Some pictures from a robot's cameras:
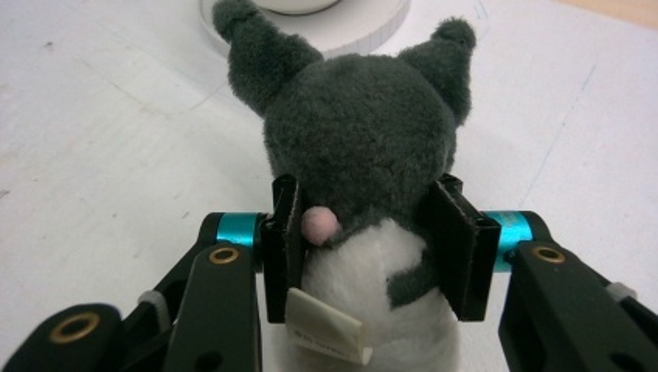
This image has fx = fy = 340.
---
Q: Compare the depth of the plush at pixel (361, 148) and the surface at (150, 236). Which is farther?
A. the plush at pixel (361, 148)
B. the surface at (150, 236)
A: B
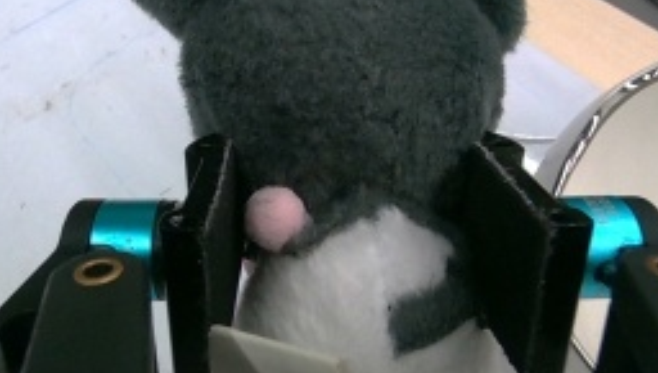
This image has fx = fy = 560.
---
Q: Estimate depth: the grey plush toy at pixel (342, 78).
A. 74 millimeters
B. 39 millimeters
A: A
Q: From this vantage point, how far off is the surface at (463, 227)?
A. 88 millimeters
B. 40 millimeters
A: A
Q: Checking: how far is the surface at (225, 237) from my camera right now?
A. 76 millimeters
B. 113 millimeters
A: A
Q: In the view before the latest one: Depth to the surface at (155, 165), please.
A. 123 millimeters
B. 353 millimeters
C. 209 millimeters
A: C
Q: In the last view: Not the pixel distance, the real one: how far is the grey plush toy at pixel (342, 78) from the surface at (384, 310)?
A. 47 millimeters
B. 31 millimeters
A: B
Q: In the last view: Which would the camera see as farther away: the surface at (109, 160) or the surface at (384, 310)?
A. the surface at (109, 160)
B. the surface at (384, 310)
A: A
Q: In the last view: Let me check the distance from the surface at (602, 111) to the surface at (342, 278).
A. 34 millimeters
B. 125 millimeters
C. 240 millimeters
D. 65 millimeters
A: B
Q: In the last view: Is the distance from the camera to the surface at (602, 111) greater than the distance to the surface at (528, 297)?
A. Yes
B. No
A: A
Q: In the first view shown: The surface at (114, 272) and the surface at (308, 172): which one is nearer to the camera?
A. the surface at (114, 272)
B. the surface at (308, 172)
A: B
